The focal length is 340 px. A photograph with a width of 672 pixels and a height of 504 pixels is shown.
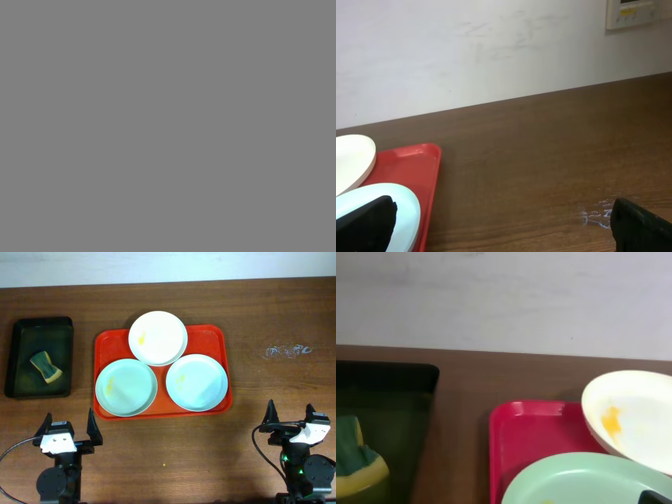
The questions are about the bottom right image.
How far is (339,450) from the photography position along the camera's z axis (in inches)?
12.36

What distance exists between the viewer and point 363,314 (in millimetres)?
595

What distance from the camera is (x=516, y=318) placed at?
0.609 meters

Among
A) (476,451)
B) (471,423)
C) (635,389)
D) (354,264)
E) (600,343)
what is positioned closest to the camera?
(476,451)

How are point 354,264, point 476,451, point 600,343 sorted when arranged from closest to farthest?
point 476,451 → point 354,264 → point 600,343

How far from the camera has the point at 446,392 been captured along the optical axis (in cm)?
48.7

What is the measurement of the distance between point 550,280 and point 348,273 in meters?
0.344

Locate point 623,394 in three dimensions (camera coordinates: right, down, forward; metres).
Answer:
(0.160, 0.022, 0.471)

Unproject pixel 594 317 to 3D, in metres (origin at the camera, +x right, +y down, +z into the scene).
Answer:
(0.156, -0.106, 0.612)

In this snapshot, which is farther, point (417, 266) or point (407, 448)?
point (417, 266)

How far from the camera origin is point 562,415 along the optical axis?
0.450m

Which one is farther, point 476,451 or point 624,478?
point 476,451

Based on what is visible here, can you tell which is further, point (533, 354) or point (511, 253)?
point (533, 354)

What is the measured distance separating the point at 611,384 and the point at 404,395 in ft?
0.933

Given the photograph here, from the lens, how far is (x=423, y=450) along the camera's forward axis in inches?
14.59

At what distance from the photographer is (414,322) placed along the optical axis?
1.983 ft

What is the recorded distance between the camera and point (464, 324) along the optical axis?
0.610 metres

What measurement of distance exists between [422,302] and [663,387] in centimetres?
40.2

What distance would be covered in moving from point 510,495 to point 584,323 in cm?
39.7

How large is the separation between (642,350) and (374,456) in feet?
1.693

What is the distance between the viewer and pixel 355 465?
0.298 meters

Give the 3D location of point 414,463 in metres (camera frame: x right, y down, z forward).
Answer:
(-0.091, 0.086, 0.334)

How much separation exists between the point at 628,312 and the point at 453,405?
354 mm
